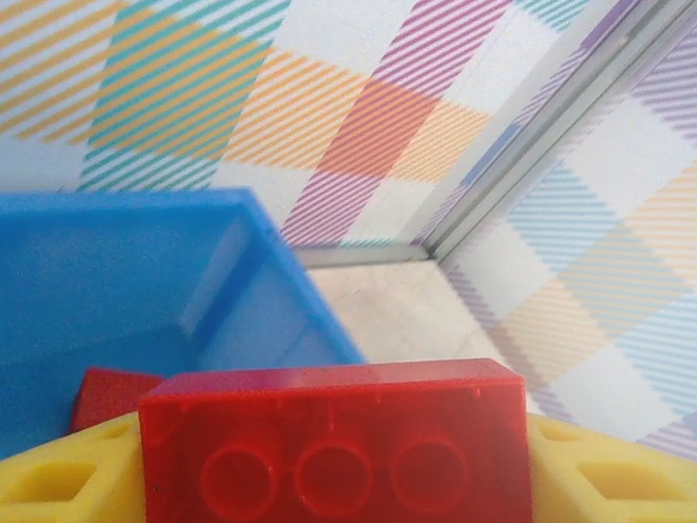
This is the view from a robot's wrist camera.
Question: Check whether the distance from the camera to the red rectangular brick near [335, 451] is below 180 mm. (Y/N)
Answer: Y

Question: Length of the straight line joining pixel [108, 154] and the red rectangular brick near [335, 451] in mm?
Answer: 269 mm

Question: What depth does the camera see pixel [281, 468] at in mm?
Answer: 75 mm

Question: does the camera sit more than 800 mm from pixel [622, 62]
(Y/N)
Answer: N

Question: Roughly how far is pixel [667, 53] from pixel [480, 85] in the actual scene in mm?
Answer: 188 mm

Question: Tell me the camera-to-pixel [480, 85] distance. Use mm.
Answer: 416 mm

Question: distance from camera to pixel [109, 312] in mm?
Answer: 248 mm

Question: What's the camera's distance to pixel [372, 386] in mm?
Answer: 76 mm

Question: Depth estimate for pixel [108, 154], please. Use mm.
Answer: 280 mm

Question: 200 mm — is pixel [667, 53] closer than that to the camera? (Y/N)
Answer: N

